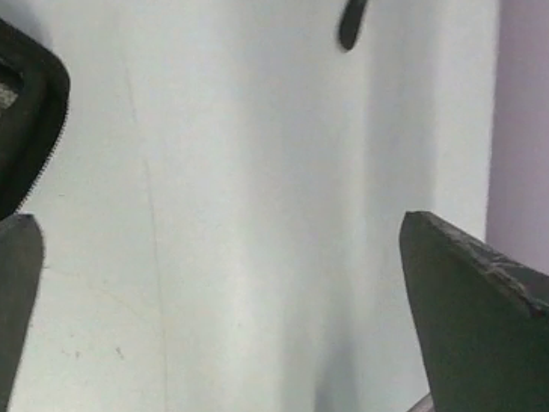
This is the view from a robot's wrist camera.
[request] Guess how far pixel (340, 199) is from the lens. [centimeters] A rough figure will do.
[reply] Approximately 47 centimeters
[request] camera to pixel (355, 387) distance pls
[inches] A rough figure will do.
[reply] Approximately 21 inches
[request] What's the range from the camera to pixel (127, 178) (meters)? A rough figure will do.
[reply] Approximately 0.32 meters
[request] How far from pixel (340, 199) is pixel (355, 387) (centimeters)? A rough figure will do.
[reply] Approximately 16 centimeters
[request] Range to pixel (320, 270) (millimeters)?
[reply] Approximately 467 millimeters
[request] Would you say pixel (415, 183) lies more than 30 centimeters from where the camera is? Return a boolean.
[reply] True
